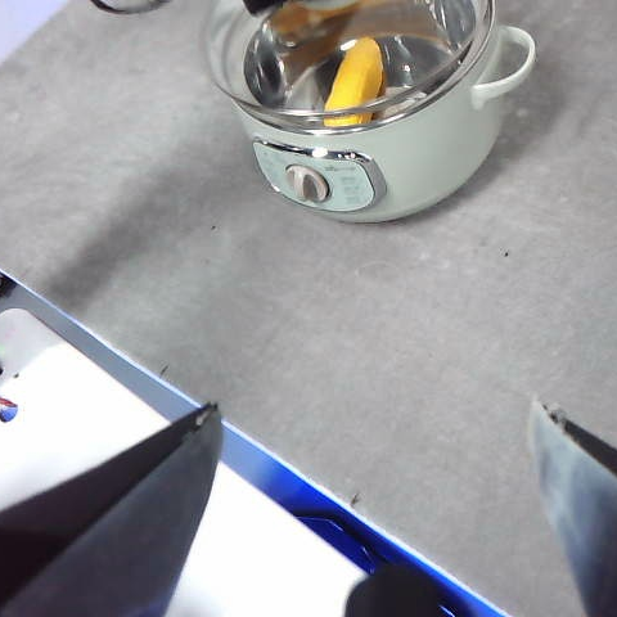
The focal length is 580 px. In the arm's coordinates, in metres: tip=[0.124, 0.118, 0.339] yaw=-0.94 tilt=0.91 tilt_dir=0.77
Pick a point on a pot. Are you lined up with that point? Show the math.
Pot: pixel (379, 157)
Spot straight below the gripper: (464, 585)
Error right in the image ≈ -0.044 m
Error up in the image ≈ 0.299 m
Image right, in the arm's axes = (cos(yaw), sin(yaw)) = (cos(-0.94), sin(-0.94)) = (0.590, -0.808)
Image up, in the arm's axes = (-sin(yaw), cos(yaw)) = (0.808, 0.590)
Move = error right × image right + error up × image up = -0.044 × (0.590, -0.808) + 0.299 × (0.808, 0.590) = (0.216, 0.212) m
New position = tip + move = (0.124, 0.118) + (0.216, 0.212) = (0.340, 0.330) m
Distance to move = √(0.216² + 0.212²) = 0.303 m
Lined up (within 0.02 m)? 0.303 ≥ 0.02, so no
